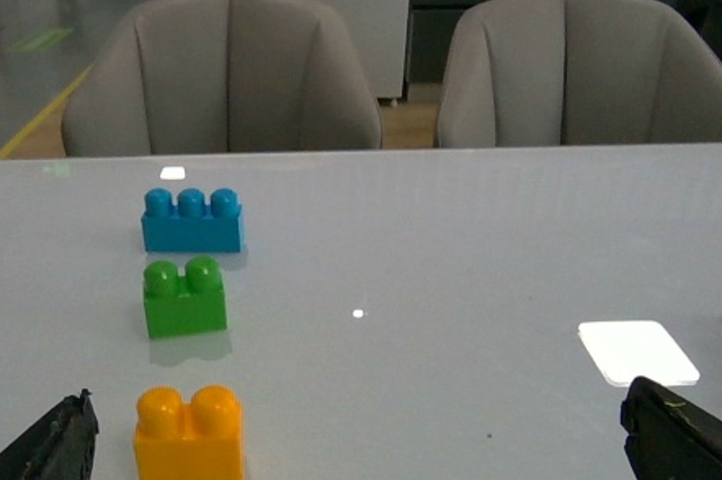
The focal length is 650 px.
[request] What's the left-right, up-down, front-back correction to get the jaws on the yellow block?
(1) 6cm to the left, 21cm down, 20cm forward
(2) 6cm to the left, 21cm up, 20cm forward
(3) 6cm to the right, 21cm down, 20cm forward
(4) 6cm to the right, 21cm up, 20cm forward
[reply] 1
